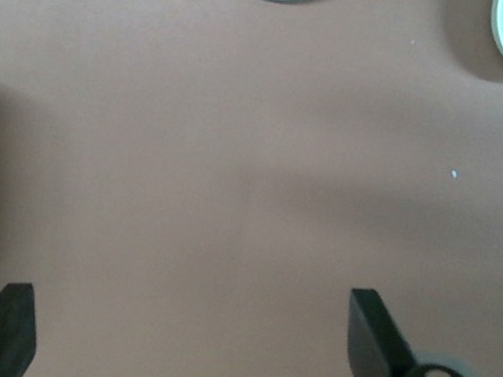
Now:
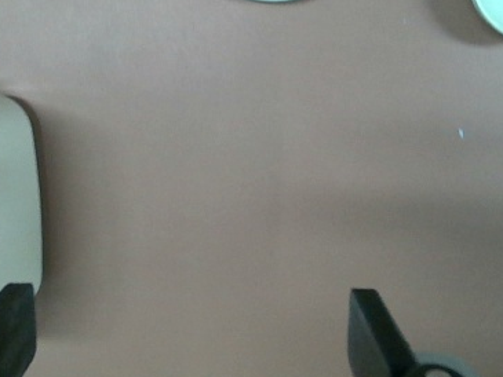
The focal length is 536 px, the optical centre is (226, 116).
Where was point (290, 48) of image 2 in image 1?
[280, 55]
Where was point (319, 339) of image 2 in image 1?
[267, 370]
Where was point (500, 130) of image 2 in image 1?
[497, 176]
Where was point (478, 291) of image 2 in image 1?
[444, 341]
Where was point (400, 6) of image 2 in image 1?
[410, 24]
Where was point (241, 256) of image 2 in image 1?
[195, 274]
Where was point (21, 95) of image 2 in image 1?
out of view
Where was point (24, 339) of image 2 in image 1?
on the gripper
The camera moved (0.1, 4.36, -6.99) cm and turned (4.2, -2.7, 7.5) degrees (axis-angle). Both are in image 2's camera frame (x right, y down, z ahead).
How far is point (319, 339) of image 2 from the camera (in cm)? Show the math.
Same point in image 1: (267, 370)
Lens distortion: small
Without the rotation = (267, 370) rotated by (-4.2, 2.7, -7.5) degrees = (332, 412)
Shift in y = 412 - 339 = 73 px
Pixels from centre = 412 - 116 = 296 px
Depth = (focal length × move down - pixels from centre × move ahead) / shift = (536 × 4.36 - 296 × (-6.99)) / 73 = (2336.96 - (-2069.04)) / 73 = 4406 / 73 = 60.4 cm
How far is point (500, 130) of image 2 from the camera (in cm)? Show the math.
Same point in image 1: (497, 176)
Lens distortion: small
Without the rotation = (497, 176) rotated by (-4.2, 2.7, -7.5) degrees = (540, 179)
Shift in y = 179 - 130 = 49 px
Pixels from centre = 179 - 116 = 63 px
Depth = (focal length × move down - pixels from centre × move ahead) / shift = (536 × 4.36 - 63 × (-6.99)) / 49 = (2336.96 - (-440.37)) / 49 = 2777.33 / 49 = 56.7 cm
